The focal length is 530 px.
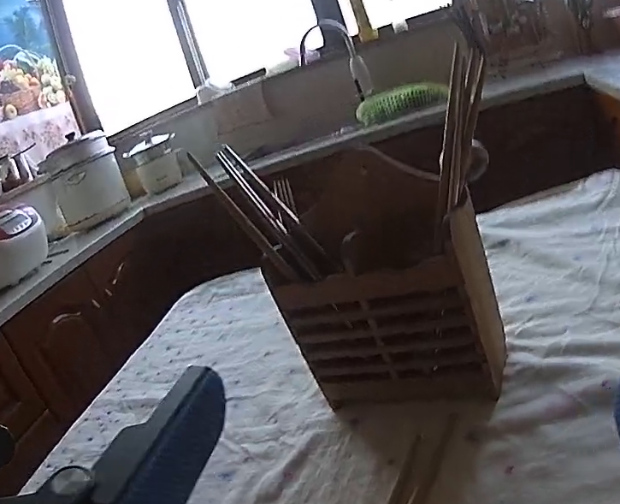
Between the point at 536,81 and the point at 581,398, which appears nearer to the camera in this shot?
the point at 581,398

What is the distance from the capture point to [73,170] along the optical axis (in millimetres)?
1576

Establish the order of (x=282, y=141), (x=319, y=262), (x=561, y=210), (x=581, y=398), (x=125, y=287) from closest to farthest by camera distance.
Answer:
(x=581, y=398) → (x=319, y=262) → (x=561, y=210) → (x=125, y=287) → (x=282, y=141)

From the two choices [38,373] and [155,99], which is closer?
[38,373]

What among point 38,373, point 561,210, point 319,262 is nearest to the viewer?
point 319,262

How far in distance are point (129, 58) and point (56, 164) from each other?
88.4cm

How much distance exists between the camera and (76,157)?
156.7 cm

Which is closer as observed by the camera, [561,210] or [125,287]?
[561,210]

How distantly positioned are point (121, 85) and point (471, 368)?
93.11 inches

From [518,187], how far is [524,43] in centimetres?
58.0

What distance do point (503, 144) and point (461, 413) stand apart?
3.843 ft

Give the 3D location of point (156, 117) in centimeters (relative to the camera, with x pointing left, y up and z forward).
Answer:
(71.0, 58.7, 226.1)

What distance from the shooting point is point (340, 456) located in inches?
13.13

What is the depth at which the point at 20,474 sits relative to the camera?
1.003 meters

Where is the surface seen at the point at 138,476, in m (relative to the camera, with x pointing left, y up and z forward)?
(0.029, -0.036, 0.077)

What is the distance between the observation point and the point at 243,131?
2050 millimetres

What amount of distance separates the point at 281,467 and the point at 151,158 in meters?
1.651

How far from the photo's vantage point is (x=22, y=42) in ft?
6.453

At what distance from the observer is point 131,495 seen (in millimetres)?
73

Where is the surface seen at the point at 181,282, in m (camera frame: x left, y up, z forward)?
(0.439, -0.106, 1.755)

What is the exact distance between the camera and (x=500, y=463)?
0.267 meters

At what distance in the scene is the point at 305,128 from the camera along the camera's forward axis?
6.469 ft

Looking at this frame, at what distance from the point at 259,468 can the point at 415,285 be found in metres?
0.175
